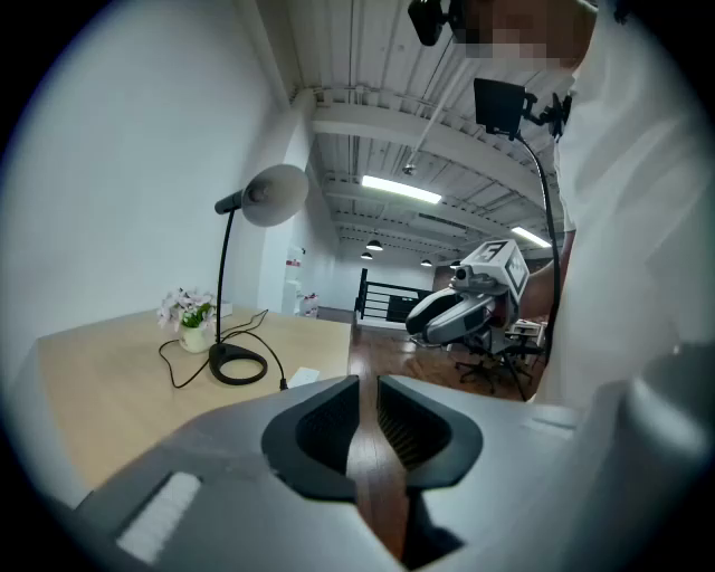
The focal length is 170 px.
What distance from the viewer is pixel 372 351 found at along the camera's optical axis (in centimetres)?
222.7

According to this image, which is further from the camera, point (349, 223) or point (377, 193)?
point (349, 223)

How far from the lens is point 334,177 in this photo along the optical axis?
8.942ft

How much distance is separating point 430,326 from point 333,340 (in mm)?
573

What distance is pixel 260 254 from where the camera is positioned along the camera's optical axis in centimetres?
114.8

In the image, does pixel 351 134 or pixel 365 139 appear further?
pixel 365 139

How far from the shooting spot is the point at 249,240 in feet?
3.692

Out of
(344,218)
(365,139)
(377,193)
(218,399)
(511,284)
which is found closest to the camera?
(511,284)

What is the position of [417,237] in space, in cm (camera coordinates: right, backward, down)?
(140.3, -386.4, -122.3)

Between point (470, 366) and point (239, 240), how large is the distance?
2.751 meters

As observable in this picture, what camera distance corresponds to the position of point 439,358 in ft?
7.117

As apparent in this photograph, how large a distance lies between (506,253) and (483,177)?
9.145 feet

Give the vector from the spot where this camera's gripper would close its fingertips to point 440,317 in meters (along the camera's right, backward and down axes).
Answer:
(0.085, -0.070, -0.019)

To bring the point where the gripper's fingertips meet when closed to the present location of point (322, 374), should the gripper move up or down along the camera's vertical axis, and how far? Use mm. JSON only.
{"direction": "down", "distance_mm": 187}

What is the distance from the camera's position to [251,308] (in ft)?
2.888

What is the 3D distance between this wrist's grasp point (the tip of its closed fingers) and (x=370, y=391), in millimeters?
1510

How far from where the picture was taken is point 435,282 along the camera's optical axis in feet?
13.238

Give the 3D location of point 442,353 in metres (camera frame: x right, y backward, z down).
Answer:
(1.281, -2.335, 1.003)

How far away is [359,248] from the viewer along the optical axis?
13.233 feet

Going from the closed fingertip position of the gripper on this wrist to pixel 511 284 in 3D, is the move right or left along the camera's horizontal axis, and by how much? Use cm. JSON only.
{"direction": "right", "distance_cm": 18.8}

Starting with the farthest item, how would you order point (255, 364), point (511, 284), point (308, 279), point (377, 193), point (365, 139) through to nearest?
point (308, 279), point (377, 193), point (365, 139), point (255, 364), point (511, 284)

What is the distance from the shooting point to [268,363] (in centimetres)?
43.0

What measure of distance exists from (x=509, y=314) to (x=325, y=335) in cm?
66.8

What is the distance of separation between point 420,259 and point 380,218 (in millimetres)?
1424

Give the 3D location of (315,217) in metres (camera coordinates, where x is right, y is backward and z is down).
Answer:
(-0.809, -2.965, -1.322)

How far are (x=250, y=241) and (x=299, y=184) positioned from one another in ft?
3.493

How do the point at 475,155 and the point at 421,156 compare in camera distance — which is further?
the point at 421,156
